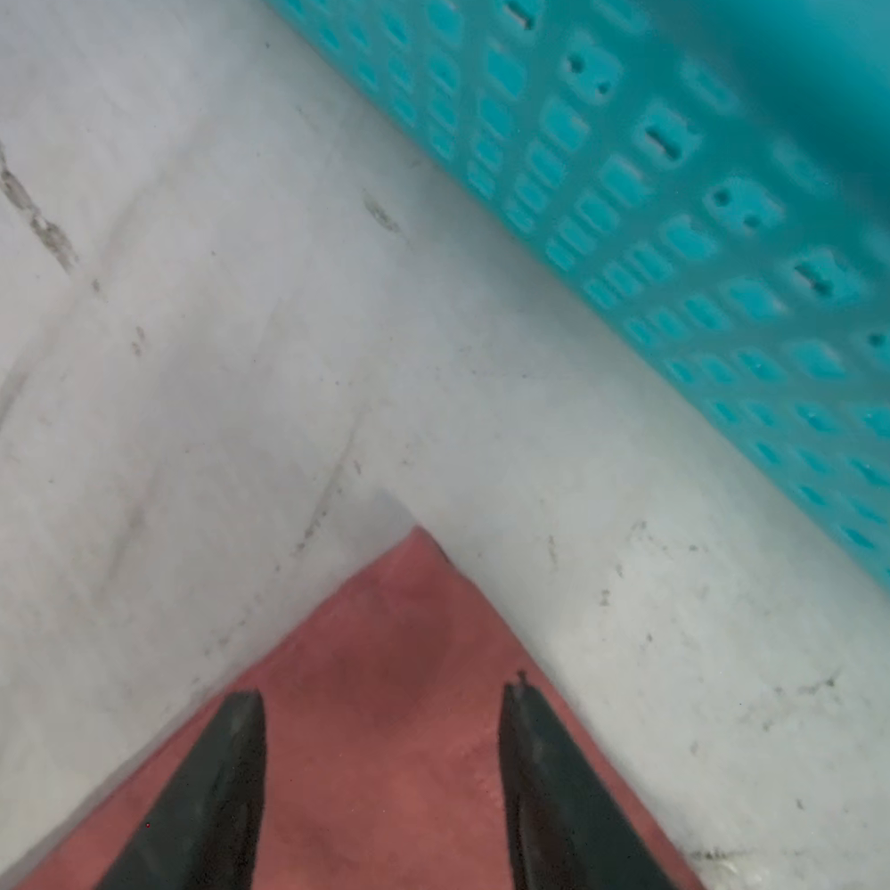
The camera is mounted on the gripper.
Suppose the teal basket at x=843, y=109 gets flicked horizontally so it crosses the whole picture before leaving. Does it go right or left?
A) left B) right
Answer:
A
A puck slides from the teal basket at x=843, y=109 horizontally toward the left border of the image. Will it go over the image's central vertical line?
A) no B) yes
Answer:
B
